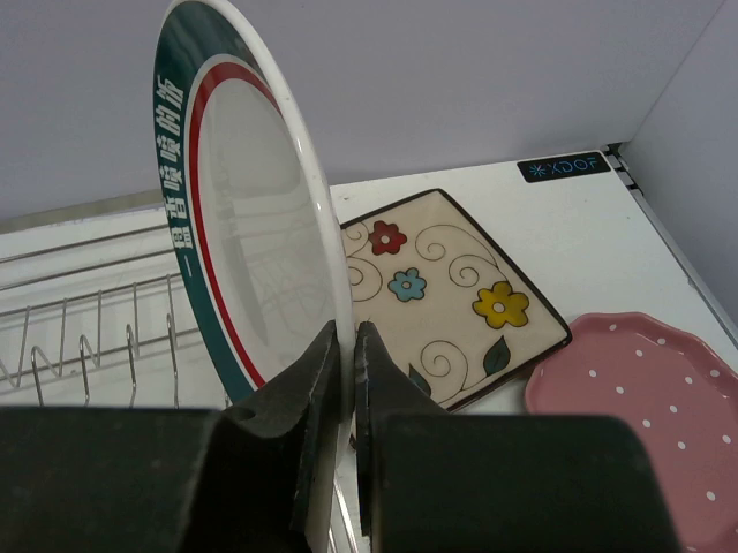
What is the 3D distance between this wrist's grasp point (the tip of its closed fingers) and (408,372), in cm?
23.6

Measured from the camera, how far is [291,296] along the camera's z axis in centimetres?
20.4

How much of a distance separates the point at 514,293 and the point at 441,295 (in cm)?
6.7

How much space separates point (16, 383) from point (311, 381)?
409 millimetres

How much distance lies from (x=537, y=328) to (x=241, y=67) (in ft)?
1.038

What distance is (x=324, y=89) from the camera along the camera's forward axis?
0.409 metres

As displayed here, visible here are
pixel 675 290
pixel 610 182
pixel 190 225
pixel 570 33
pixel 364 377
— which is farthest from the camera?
pixel 610 182

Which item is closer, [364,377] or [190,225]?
[364,377]

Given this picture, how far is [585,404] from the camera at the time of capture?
376 millimetres

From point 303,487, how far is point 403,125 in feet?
1.436

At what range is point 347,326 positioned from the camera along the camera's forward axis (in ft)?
0.398

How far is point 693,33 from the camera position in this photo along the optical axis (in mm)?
443

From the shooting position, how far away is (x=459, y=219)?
0.459 meters

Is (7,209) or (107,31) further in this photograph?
(7,209)

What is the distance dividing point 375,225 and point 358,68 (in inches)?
5.74

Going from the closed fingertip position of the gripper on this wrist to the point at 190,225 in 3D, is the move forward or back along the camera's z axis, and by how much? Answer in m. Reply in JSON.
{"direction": "forward", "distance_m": 0.108}

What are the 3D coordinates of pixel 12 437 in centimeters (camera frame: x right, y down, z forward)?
(-2.6, 1.1, 3.3)

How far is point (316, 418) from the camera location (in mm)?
87

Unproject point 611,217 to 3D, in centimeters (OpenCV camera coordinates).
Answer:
(26.8, -7.3, 49.5)

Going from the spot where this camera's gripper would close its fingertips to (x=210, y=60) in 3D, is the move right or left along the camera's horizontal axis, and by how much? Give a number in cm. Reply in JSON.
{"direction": "left", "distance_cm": 5.9}

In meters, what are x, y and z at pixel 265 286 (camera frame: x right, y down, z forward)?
(-0.051, 0.001, 0.224)

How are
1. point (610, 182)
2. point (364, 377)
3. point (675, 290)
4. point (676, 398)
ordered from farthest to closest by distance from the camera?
1. point (610, 182)
2. point (675, 290)
3. point (676, 398)
4. point (364, 377)

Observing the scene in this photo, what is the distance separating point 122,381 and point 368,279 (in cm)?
23.2

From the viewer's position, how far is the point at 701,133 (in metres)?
0.465

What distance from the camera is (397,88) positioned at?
425 millimetres

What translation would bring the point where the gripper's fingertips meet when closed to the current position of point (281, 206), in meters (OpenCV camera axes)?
(-0.031, -0.050, 0.046)

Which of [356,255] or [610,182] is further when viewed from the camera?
[610,182]
